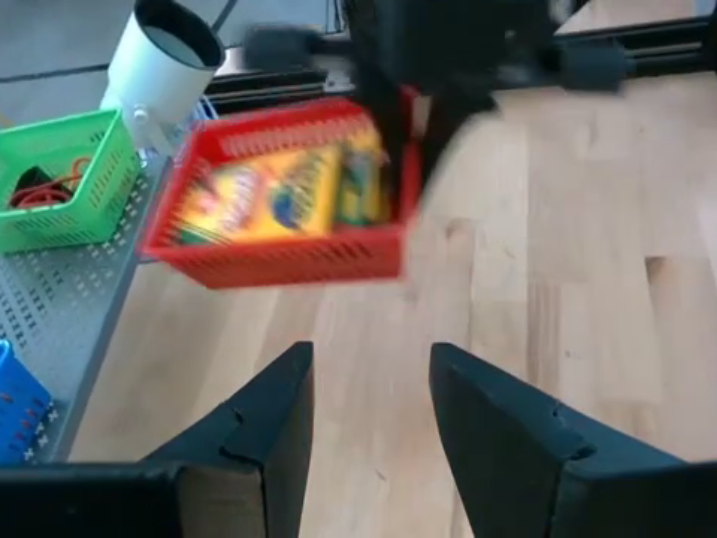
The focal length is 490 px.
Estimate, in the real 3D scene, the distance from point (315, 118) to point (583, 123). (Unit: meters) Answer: 0.367 m
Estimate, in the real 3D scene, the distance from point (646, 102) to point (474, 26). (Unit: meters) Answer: 0.438 m
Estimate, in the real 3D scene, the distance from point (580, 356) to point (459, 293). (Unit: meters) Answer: 0.110 m
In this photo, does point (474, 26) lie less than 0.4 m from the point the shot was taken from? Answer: yes
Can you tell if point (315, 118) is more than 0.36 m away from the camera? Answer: no
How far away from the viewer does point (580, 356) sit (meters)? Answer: 0.386 m
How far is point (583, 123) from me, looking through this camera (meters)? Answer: 0.534 m
